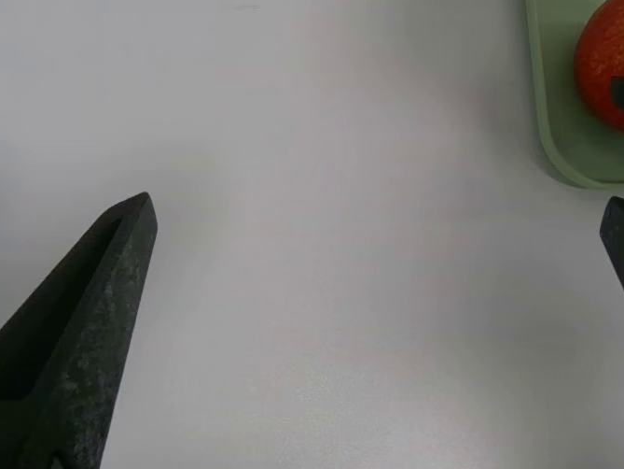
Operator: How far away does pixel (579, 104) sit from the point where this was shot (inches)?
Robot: 12.4 in
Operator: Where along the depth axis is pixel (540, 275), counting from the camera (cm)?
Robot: 29.7 cm
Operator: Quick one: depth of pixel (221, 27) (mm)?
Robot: 292 mm
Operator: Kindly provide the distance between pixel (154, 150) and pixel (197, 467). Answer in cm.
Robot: 14.0 cm
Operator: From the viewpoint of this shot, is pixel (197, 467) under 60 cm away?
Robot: yes
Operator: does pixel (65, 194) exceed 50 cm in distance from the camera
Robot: no
